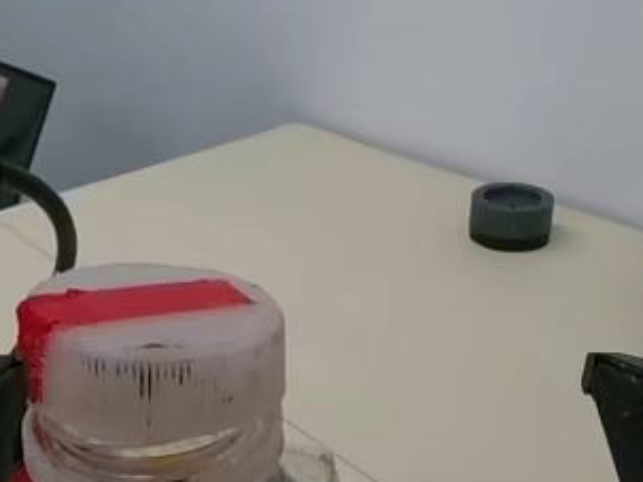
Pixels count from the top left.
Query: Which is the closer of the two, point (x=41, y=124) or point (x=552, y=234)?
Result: Point (x=552, y=234).
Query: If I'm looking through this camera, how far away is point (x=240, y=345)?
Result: 0.109 m.
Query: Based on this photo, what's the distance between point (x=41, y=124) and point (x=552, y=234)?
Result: 0.485 m.
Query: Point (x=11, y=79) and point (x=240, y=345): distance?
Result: 0.771 m.
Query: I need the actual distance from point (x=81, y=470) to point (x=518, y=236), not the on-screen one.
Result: 0.537 m.
